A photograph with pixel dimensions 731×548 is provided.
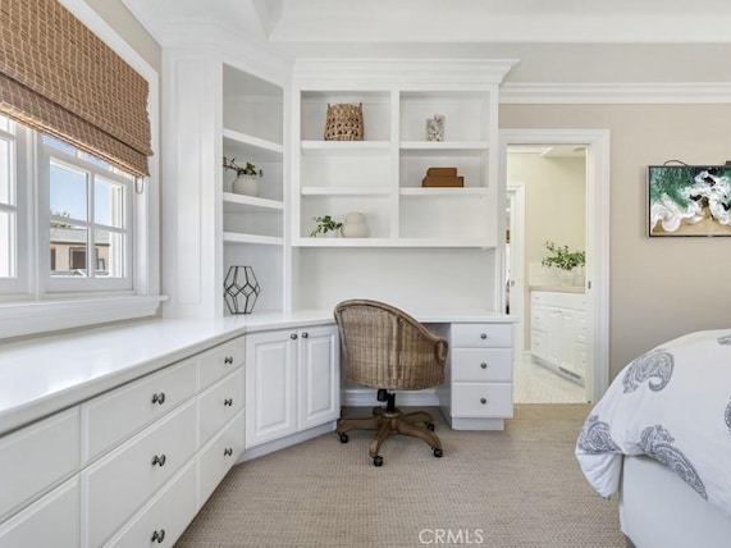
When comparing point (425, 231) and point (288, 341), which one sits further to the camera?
point (425, 231)

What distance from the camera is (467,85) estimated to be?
2610 mm

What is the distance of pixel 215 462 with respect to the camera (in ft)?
5.42

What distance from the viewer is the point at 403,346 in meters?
2.06

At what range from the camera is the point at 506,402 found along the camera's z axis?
93.7 inches

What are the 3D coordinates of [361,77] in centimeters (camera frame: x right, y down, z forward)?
(-2, -132, 260)

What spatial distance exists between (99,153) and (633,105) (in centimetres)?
347

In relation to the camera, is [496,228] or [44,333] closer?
[44,333]

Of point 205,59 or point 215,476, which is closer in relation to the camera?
point 215,476

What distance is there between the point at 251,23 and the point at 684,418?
262cm

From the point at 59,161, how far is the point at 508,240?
4.46 meters

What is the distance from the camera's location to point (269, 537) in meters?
1.50

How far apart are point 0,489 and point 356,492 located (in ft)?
4.48

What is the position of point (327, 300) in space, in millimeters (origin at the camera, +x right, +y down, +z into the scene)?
(-287, 199, 2943)

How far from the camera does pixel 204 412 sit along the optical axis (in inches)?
60.9

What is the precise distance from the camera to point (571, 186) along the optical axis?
15.2ft

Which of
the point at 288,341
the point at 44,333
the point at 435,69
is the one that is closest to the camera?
the point at 44,333

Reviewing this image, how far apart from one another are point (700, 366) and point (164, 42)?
2.85m

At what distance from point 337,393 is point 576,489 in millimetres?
1327

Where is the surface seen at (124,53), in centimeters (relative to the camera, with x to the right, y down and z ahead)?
(-116, -106, 190)

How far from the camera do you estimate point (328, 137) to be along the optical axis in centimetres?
269

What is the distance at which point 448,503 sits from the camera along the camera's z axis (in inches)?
66.3

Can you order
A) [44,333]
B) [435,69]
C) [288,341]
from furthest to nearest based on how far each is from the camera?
1. [435,69]
2. [288,341]
3. [44,333]
